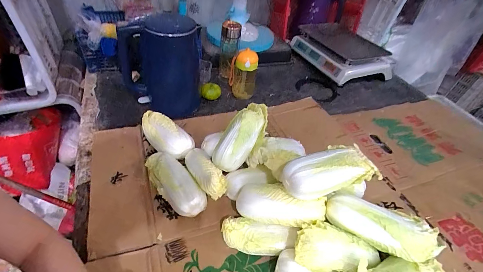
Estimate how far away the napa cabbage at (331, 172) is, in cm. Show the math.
Edges: (283, 186), (371, 160)
Actual size: about 15.4 cm
Size in pixels = sqrt((371 - 283)^2 + (186 - 160)^2) = 92 px
Focal length: about 240 px
Depth = focal length * actual size / size in pixels = 240 * 15.4 / 92 = 40.2 cm
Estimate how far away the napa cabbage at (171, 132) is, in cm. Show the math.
Edges: (142, 115), (188, 152)
Actual size: about 14.2 cm
Size in pixels = sqrt((188 - 142)^2 + (152 - 115)^2) = 59 px
Depth = focal length * actual size / size in pixels = 240 * 14.2 / 59 = 57.8 cm
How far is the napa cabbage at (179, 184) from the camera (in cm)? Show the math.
Edges: (151, 154), (198, 214)
Actual size: about 15.7 cm
Size in pixels = sqrt((198 - 151)^2 + (214 - 154)^2) = 76 px
Depth = focal length * actual size / size in pixels = 240 * 15.7 / 76 = 49.6 cm
